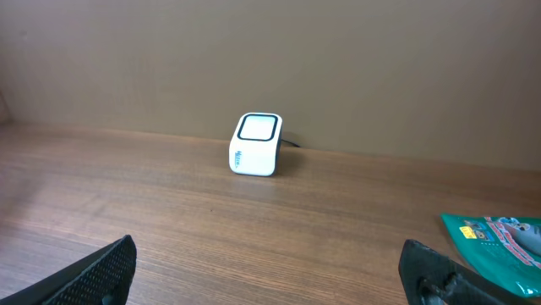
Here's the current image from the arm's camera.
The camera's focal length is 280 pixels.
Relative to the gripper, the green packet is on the right.
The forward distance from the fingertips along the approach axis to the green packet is 19 centimetres.
